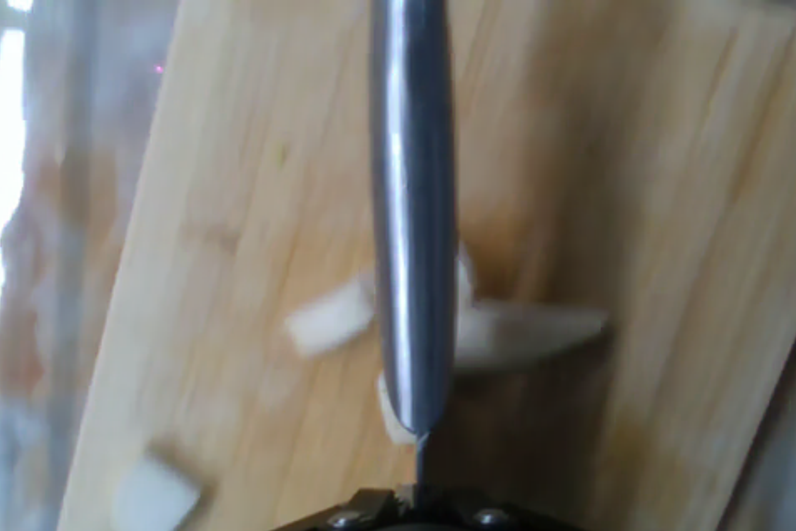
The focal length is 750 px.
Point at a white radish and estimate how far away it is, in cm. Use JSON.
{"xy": [157, 495], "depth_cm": 27.1}
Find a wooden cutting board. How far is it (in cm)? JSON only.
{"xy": [670, 119], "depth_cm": 25.4}
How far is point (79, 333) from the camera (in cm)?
28.9
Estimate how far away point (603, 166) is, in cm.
25.8
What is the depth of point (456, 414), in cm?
27.3
